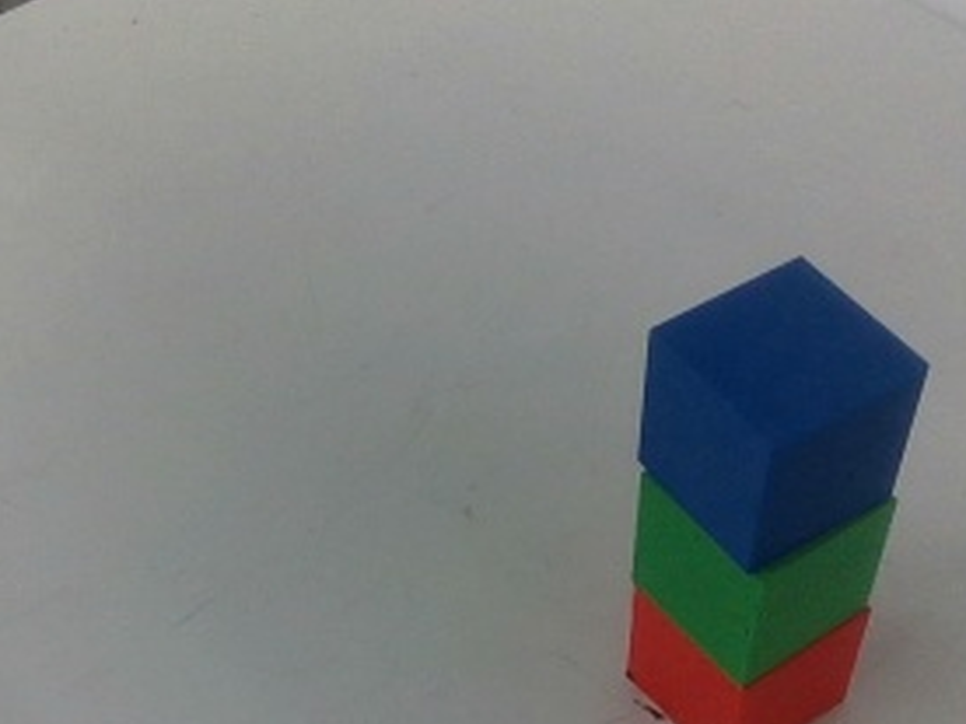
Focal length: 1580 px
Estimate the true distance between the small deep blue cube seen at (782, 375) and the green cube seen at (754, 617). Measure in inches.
Best guess: 2.8 inches.

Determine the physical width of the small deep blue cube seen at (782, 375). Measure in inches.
The small deep blue cube seen at (782, 375): about 2.8 inches.

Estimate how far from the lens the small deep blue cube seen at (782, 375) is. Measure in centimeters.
38.4 centimeters, roughly.

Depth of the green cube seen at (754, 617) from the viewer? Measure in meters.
0.424 meters, roughly.

